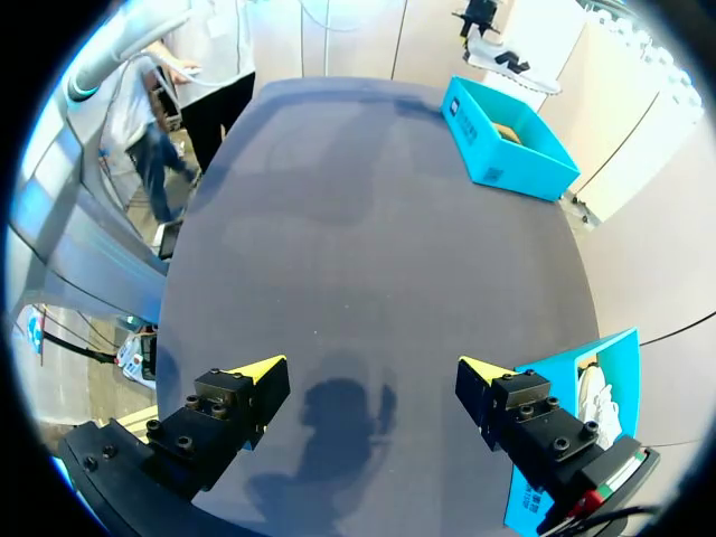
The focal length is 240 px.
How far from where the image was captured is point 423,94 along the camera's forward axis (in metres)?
0.66

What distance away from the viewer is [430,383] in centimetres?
32.1

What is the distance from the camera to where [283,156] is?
0.46 metres

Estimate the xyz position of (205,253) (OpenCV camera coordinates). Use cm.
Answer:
(-31.2, -4.1, 35.6)

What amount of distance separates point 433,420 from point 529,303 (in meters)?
0.28

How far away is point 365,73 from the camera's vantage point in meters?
1.41

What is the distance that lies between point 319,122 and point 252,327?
0.53 m

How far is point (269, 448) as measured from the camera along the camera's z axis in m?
0.26

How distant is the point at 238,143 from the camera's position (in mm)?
473

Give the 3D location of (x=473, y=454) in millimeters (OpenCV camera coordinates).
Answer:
(165, 294, 277)

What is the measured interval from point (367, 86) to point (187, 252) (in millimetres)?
768

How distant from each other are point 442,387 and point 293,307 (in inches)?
10.17

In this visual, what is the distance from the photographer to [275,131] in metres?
0.50

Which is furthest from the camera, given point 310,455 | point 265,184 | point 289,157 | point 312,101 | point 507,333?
point 312,101

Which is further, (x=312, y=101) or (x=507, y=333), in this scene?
(x=312, y=101)

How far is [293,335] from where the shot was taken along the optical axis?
0.33 meters

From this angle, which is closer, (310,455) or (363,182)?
(310,455)

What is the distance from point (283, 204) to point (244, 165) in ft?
0.59

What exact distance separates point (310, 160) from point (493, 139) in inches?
15.50

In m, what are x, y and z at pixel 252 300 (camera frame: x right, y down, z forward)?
(-0.192, 0.040, 0.338)

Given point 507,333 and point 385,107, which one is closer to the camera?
point 507,333

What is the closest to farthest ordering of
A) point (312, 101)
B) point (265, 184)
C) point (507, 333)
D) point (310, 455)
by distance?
point (310, 455) → point (507, 333) → point (265, 184) → point (312, 101)

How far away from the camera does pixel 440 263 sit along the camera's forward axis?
15.64 inches
